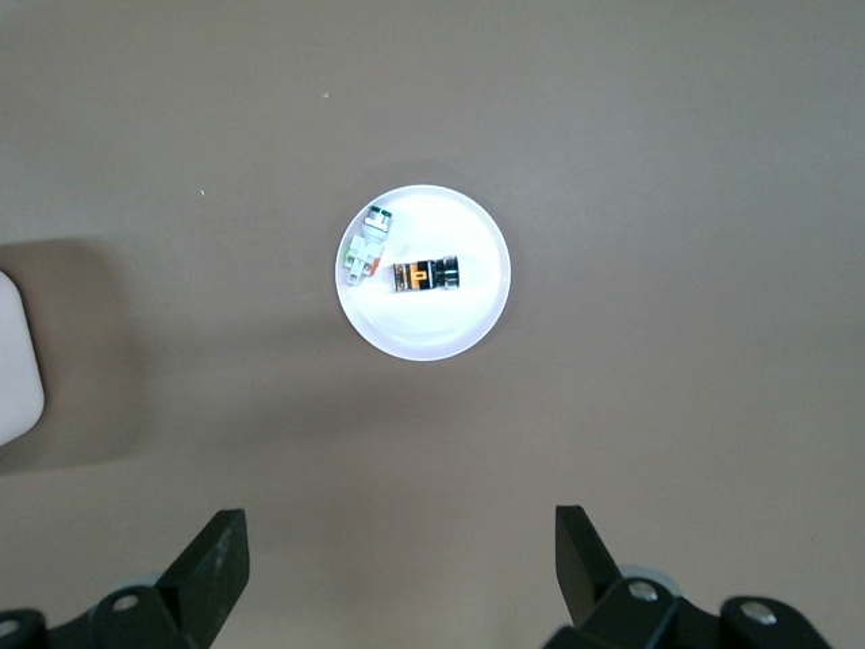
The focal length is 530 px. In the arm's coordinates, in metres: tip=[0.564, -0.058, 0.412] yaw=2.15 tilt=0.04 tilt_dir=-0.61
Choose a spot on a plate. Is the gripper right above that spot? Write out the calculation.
Plate: pixel (415, 325)
Going straight down, the gripper lands at: (436, 331)
Offset right in the image ≈ -0.023 m
Offset up in the image ≈ 0.008 m
Image right, in the arm's axes = (cos(yaw), sin(yaw)) = (cos(2.15), sin(2.15)) = (-0.547, 0.837)
Image up, in the arm's axes = (-sin(yaw), cos(yaw)) = (-0.837, -0.547)
Move = offset right * image right + offset up * image up = -0.023 * (-0.547, 0.837) + 0.008 * (-0.837, -0.547) = (0.006, -0.024) m
Goal = tip + move = (0.564, -0.058) + (0.006, -0.024) = (0.570, -0.082) m
Distance to move = sqrt(0.006^2 + (-0.024)^2) = 0.025 m
Lined up (within 0.02 m)? 0.025 >= 0.02, so no
